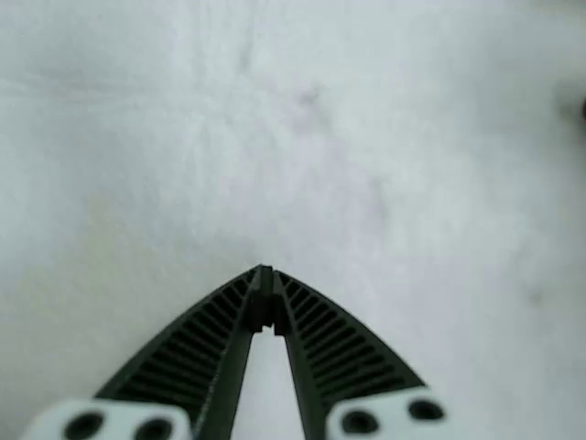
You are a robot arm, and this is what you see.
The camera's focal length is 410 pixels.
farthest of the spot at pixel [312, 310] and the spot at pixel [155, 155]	spot at pixel [155, 155]
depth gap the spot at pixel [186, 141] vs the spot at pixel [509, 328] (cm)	2
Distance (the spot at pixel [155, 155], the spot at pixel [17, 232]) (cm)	6
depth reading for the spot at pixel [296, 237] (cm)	15
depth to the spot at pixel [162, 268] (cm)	15
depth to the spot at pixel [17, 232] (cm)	16
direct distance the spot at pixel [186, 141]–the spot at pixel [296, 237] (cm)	6
